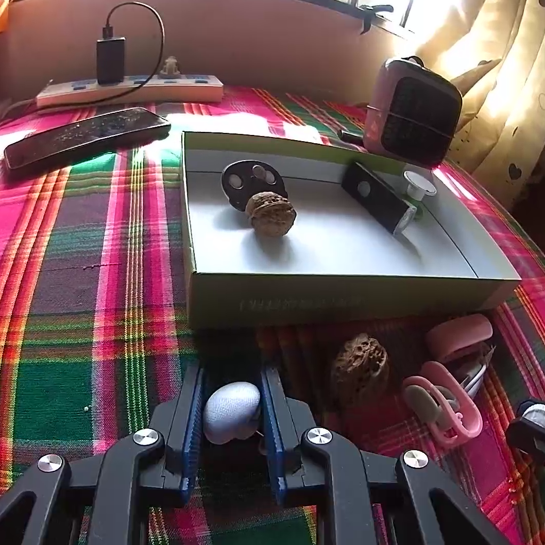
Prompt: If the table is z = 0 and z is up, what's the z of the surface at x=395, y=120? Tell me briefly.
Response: The surface at x=395, y=120 is 5.8 cm above the table.

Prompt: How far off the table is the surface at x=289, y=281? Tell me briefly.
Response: Relative to the table, the height of the surface at x=289, y=281 is 3.6 cm.

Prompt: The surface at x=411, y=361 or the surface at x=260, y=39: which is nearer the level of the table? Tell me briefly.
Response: The one that's lower is the surface at x=411, y=361.

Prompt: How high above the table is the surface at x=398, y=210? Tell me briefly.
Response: The surface at x=398, y=210 is 2.3 cm above the table.

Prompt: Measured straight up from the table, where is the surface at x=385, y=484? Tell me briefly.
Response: The surface at x=385, y=484 is 5.3 cm above the table.

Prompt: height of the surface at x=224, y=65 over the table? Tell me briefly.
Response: Relative to the table, the height of the surface at x=224, y=65 is 2.8 cm.

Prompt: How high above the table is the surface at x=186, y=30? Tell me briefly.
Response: Relative to the table, the height of the surface at x=186, y=30 is 9.3 cm.

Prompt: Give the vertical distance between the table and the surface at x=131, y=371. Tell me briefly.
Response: Measured up from the table, the surface at x=131, y=371 is at 0.0 cm.

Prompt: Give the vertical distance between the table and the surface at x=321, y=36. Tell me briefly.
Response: Measured up from the table, the surface at x=321, y=36 is at 12.4 cm.

